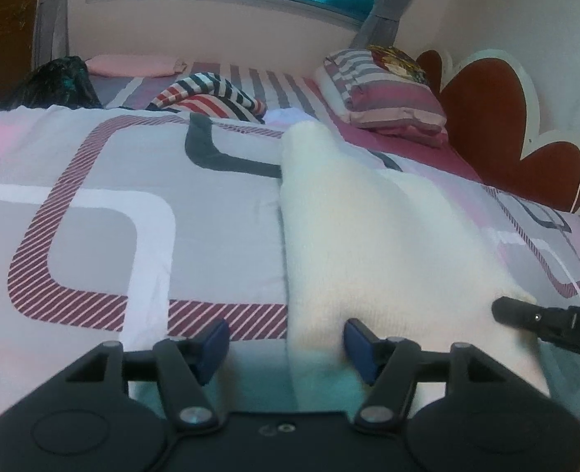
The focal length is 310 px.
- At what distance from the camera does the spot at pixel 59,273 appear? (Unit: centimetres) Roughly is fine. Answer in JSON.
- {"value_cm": 14}
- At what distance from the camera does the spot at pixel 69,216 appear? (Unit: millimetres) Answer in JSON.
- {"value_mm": 171}
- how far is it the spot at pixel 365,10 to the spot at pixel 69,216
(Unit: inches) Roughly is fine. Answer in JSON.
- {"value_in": 78}
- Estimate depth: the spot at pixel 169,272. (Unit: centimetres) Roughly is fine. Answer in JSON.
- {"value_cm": 17}
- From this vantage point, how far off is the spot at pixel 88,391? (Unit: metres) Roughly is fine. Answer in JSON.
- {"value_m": 0.06}
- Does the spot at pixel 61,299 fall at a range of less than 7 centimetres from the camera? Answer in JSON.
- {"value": false}
